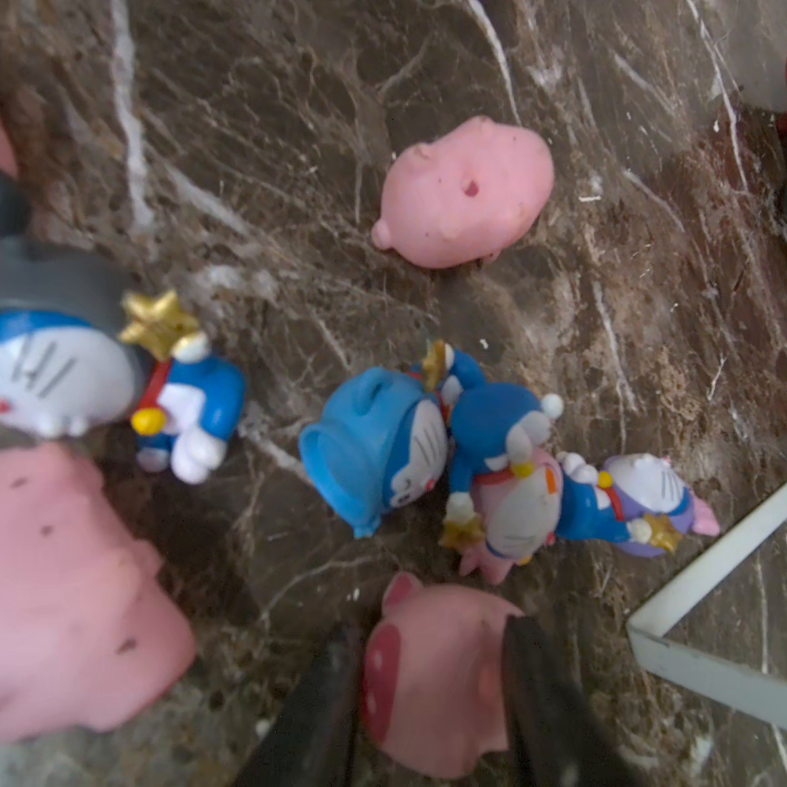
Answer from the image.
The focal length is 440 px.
In this shot, the vertical image direction of the tiny blue figurine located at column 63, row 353 with respect to the pink pig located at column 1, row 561 is up.
Direction to move the gripper sideways, away from the tiny blue figurine: right.
To line the pink pig up with the gripper, the robot's other arm would have to move it in this image to the right.
